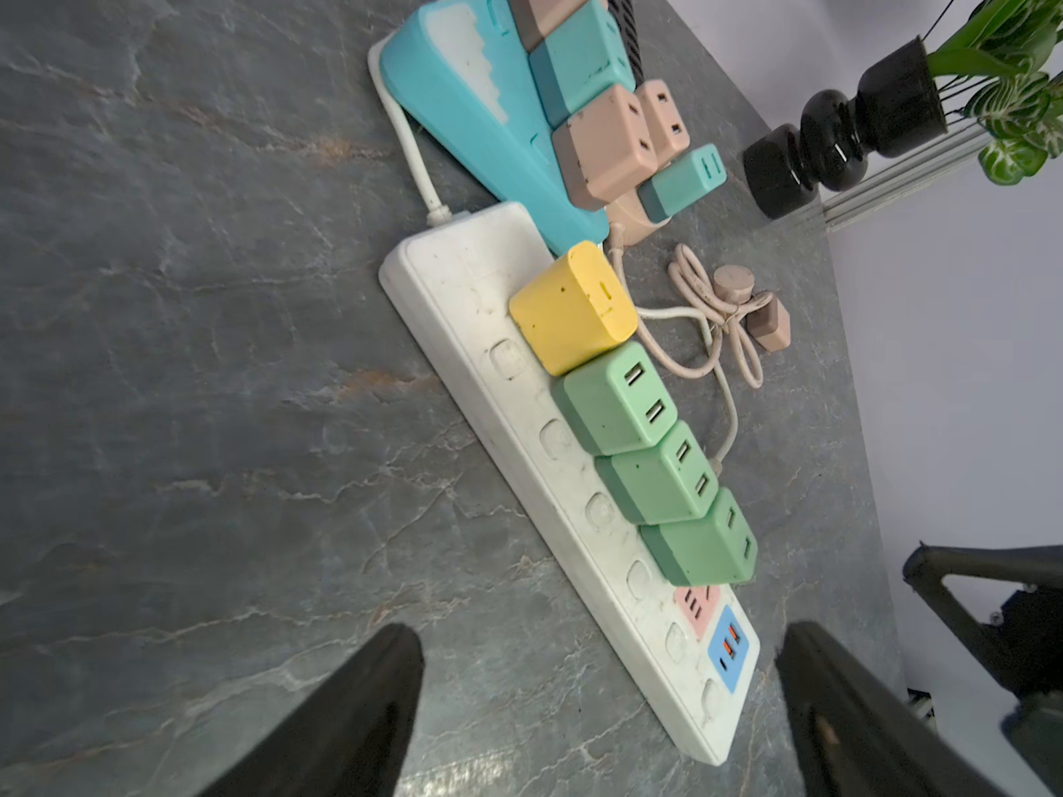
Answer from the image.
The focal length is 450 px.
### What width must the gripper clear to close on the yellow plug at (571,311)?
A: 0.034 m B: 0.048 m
B

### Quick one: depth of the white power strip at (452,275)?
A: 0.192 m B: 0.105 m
A

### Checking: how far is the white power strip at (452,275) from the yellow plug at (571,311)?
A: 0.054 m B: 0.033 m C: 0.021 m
A

